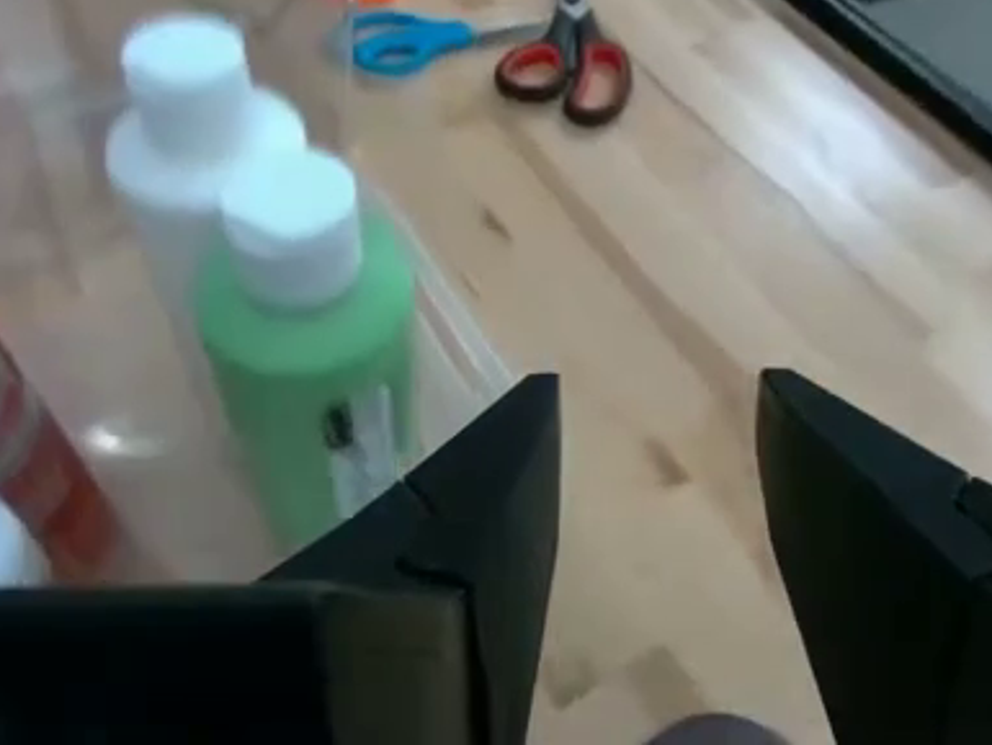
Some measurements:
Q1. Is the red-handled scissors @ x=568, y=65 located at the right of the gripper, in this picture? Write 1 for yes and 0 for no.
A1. 0

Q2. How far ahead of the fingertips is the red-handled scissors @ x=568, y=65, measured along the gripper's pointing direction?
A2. 0.39 m.

